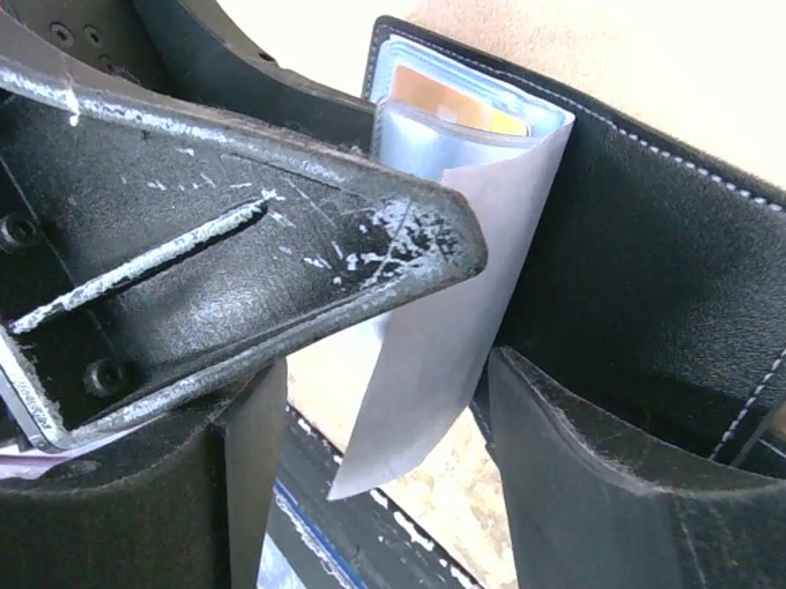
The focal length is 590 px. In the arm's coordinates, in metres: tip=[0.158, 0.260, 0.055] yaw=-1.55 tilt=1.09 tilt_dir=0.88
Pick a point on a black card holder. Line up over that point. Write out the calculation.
Black card holder: at (694, 283)
Spot straight below the gripper: (386, 358)
Error right in the picture: about 0.054 m
Error up in the picture: about 0.026 m
Picture right, in the arm's axes = (cos(yaw), sin(yaw)) = (cos(-1.55), sin(-1.55)) = (0.021, -1.000)
Picture up, in the arm's axes = (-sin(yaw), cos(yaw)) = (1.000, 0.021)
Move = error right * picture right + error up * picture up = 0.054 * (0.021, -1.000) + 0.026 * (1.000, 0.021) = (0.027, -0.053) m
Goal = tip + move = (0.158, 0.260) + (0.027, -0.053) = (0.185, 0.207) m
Length of the move = sqrt(0.027^2 + (-0.053)^2) = 0.059 m
Lined up already (within 0.02 m)? 0.059 >= 0.02, so no
